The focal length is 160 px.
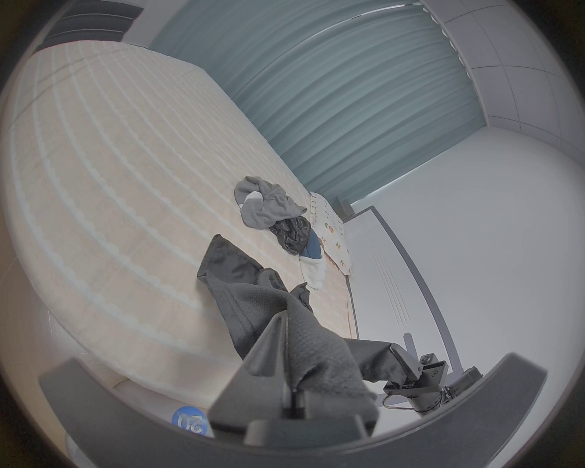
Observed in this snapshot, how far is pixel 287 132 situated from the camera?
141.3 cm

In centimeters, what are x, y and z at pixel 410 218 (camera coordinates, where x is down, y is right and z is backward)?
(-12.0, 92.4, -104.8)

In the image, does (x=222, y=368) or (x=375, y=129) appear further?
(x=375, y=129)

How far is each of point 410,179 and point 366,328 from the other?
4.985 feet

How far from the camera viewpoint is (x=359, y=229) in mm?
1314

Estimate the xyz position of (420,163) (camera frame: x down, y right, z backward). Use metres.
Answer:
(-0.791, 1.464, -1.381)

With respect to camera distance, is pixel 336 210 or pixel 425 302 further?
pixel 336 210

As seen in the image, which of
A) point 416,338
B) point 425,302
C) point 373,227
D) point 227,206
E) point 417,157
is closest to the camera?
point 227,206

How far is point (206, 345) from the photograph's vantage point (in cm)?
22.0

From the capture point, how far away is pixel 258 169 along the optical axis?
75.0cm

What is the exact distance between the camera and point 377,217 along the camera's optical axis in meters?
1.278

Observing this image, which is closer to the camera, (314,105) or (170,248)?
(170,248)

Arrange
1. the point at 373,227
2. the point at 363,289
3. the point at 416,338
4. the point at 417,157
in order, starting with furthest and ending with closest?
1. the point at 417,157
2. the point at 373,227
3. the point at 363,289
4. the point at 416,338

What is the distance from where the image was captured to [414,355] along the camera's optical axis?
45.8 centimetres

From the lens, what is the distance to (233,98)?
1.237 metres

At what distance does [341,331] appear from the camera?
0.646m

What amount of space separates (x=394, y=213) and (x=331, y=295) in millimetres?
951

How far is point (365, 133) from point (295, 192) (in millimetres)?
1028

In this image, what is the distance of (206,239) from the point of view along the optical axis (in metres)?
0.335

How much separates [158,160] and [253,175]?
16.44 inches

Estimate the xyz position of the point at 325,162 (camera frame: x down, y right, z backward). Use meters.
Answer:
(-0.744, 0.358, -1.555)

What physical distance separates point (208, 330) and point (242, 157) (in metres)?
0.682

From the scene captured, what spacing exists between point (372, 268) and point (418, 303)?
0.377m
